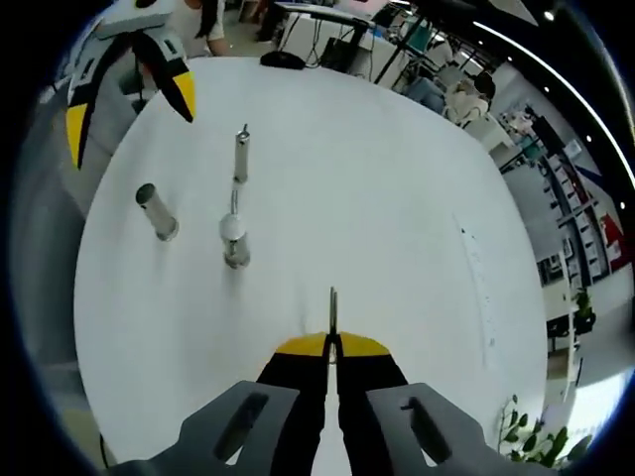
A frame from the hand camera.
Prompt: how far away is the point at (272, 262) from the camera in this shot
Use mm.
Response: About 198 mm from the camera.

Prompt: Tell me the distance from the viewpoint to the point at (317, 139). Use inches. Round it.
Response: It's 11 in away.

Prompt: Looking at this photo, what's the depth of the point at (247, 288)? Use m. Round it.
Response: Roughly 0.18 m from the viewpoint.

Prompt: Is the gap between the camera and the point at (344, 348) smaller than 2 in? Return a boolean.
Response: false

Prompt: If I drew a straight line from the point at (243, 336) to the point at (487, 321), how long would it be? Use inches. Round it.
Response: ~15 in

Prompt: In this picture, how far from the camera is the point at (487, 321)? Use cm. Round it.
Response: Roughly 28 cm.

